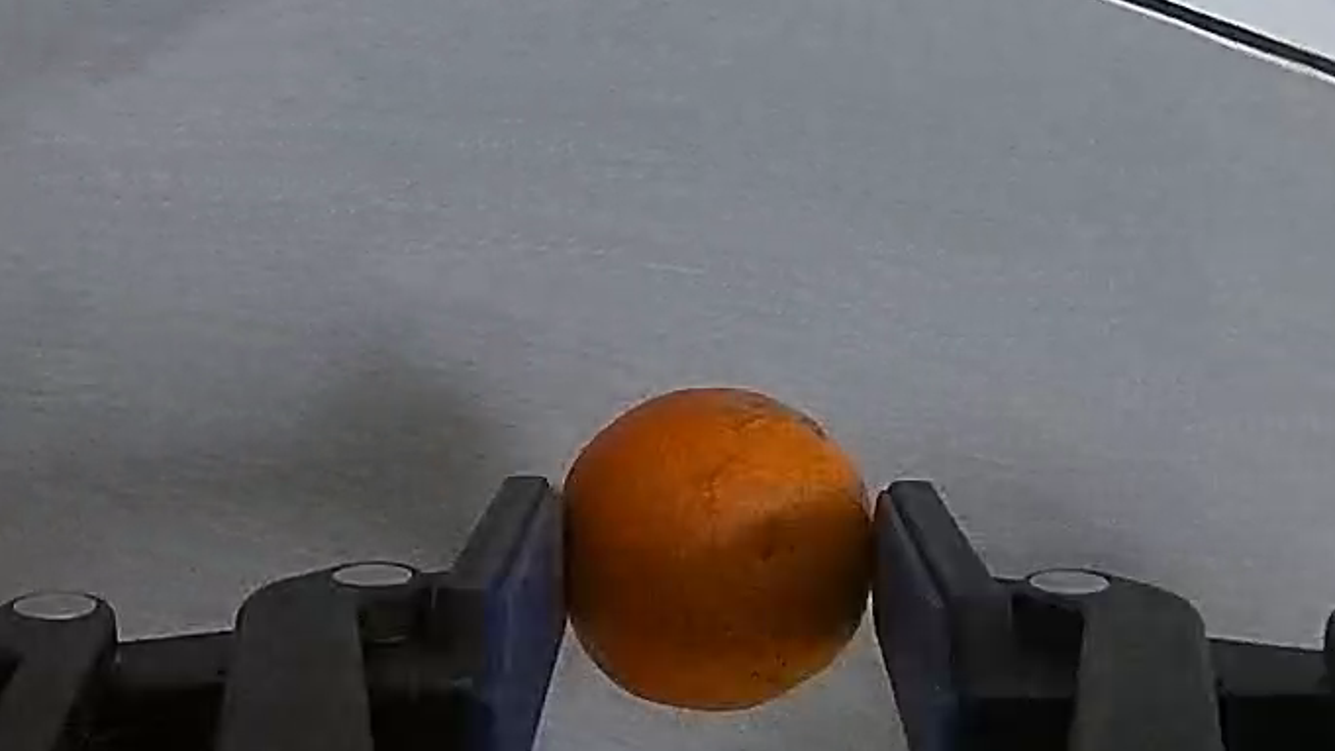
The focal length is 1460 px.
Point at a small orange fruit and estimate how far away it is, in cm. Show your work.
Location: (718, 518)
Edge pixels: (715, 388), (722, 708)
Size in the image = √((722 − 715)² + (708 − 388)²) = 320 px
True size ≈ 3.4 cm
Depth = focal length × true size ÷ size in the image = 1460 × 3.4 ÷ 320 = 15.5 cm
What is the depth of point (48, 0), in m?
0.236
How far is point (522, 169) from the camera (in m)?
0.267
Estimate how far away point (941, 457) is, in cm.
27.4
